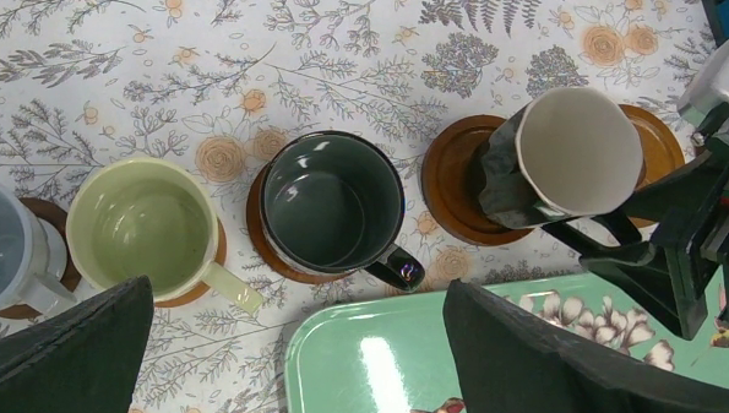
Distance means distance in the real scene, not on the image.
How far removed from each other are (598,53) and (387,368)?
341 millimetres

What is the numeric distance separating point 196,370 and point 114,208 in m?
0.134

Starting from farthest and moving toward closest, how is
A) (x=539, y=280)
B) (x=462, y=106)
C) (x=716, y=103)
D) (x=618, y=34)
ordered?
(x=618, y=34)
(x=462, y=106)
(x=539, y=280)
(x=716, y=103)

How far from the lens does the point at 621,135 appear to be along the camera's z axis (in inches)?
14.03

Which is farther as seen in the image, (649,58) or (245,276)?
(649,58)

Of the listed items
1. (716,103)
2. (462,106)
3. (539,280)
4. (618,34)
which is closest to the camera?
(716,103)

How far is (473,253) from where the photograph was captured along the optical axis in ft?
1.457

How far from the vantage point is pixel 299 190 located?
407 mm

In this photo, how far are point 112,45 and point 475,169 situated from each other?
0.306 metres

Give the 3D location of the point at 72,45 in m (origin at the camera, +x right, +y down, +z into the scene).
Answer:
(-0.234, -0.129, 0.403)

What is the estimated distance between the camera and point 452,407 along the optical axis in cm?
41.2

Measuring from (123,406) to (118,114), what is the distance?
0.336 m

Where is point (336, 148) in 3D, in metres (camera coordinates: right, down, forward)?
(-0.020, -0.038, 0.356)

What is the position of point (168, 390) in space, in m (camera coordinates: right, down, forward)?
(-0.145, 0.136, 0.371)

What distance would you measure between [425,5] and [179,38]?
0.705 ft

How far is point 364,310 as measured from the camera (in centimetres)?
40.7

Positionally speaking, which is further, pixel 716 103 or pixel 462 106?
pixel 462 106

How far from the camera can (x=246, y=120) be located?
423 mm

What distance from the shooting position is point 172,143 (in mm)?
405

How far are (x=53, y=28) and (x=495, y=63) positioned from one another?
372 mm

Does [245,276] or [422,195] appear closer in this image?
[245,276]

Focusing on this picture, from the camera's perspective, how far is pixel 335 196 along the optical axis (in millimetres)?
414

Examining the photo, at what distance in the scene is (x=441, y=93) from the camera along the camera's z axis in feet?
1.525
